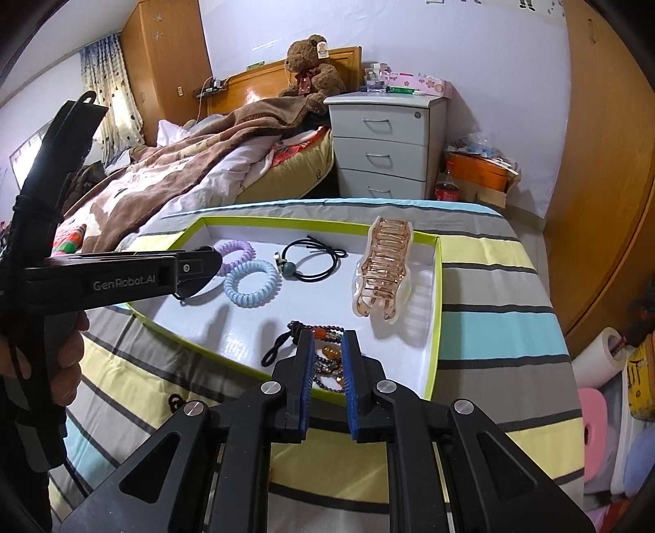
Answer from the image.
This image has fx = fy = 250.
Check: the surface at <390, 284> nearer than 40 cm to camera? Yes
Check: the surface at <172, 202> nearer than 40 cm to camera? No
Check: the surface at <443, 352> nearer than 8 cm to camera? No
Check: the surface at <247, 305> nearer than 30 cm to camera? Yes
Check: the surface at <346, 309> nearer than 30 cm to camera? Yes
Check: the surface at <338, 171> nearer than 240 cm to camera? Yes
